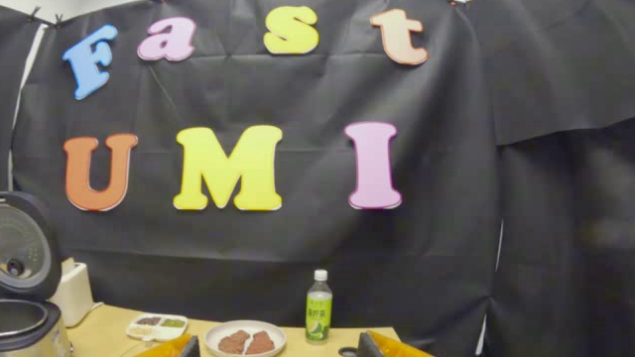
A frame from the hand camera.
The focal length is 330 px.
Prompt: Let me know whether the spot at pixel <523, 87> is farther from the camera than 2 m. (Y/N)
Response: N

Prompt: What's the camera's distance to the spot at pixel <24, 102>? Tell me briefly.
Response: Approximately 0.871 m.

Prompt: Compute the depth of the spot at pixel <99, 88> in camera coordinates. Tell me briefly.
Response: I'd say 0.959 m.

